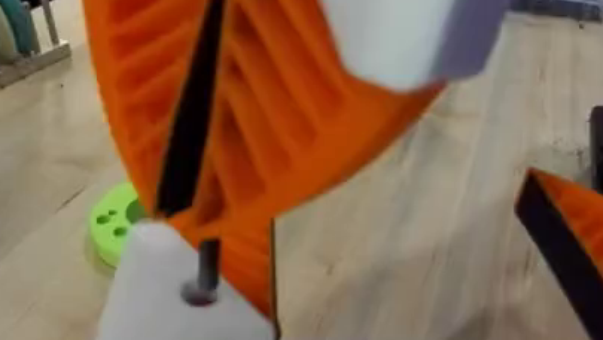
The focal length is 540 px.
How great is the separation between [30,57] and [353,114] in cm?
58.0

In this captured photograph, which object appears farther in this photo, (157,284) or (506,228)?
(506,228)

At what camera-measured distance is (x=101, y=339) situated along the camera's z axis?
0.10m

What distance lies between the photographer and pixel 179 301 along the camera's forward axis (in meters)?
0.11

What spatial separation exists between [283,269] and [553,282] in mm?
185

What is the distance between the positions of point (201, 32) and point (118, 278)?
0.06m

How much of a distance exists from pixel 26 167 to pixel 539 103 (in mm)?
506

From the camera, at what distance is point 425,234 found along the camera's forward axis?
0.41 m

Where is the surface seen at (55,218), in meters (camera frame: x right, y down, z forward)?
(-0.188, 0.037, 0.405)

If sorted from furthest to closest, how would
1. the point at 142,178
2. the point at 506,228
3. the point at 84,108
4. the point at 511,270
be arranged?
1. the point at 84,108
2. the point at 506,228
3. the point at 511,270
4. the point at 142,178

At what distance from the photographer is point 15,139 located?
0.48 m

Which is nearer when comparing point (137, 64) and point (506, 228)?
point (137, 64)

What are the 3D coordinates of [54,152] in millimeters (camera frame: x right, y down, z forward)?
(-220, -15, 470)

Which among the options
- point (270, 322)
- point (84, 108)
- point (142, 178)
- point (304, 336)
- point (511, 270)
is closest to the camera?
point (270, 322)

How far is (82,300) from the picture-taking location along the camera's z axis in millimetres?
346

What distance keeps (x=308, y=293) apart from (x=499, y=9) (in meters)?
0.29

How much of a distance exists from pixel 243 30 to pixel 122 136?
45 mm

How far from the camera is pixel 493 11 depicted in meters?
0.09

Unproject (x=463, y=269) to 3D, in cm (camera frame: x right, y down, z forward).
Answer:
(11.3, 6.9, 38.9)

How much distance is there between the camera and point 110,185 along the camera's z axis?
438mm

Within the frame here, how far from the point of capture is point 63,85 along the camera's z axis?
1.854ft

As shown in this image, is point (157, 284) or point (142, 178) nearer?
point (157, 284)

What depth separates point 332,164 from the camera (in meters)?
0.11
